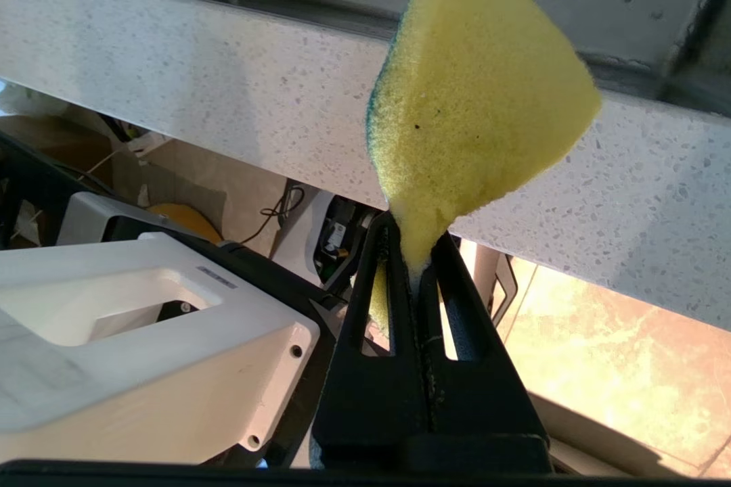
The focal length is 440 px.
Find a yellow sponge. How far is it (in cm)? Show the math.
Position in the image: (482, 109)
Edges: (376, 168), (553, 25)
Span in pixels = √((553 − 376)² + (168 − 25)²) = 228 px
Actual span ≈ 5.2 cm
Distance = focal length × actual span ÷ span in pixels = 440 × 5.2 ÷ 228 = 10.0 cm
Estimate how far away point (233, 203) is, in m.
1.501
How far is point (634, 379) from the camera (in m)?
1.163
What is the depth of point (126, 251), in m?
0.372
